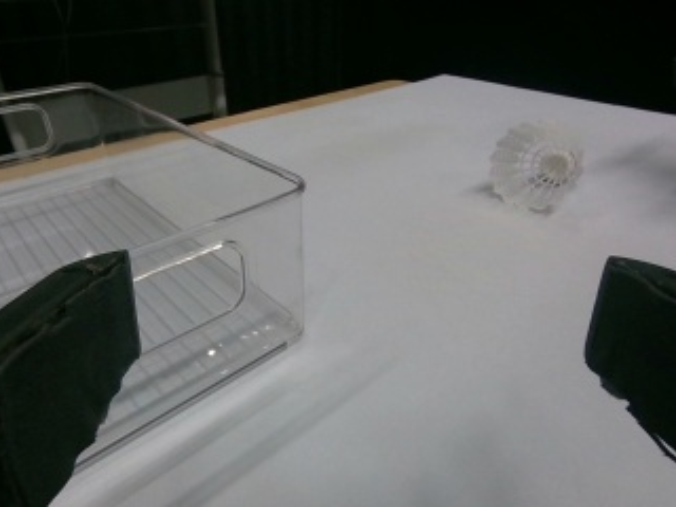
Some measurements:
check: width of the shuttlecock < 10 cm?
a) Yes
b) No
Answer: a)
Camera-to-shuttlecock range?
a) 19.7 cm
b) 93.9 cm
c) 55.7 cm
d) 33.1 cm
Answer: d)
